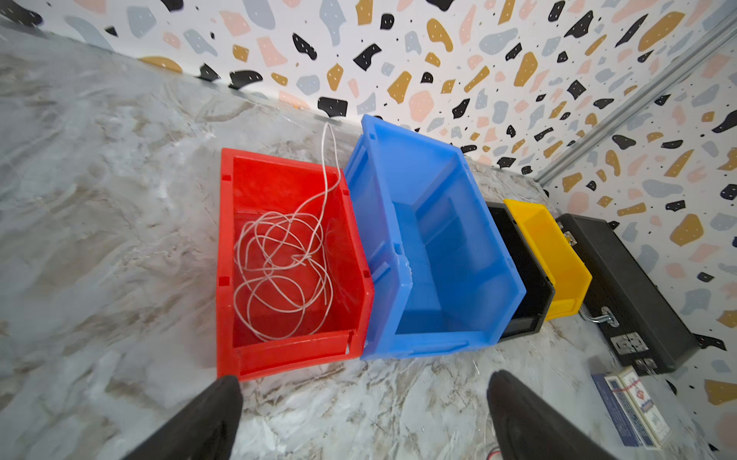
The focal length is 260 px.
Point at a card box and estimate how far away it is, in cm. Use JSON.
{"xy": [634, 410], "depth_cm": 36.6}
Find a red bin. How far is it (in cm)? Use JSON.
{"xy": [223, 239], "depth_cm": 19.3}
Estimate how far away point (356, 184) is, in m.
0.30
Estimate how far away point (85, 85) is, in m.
0.29
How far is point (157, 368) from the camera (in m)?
0.20
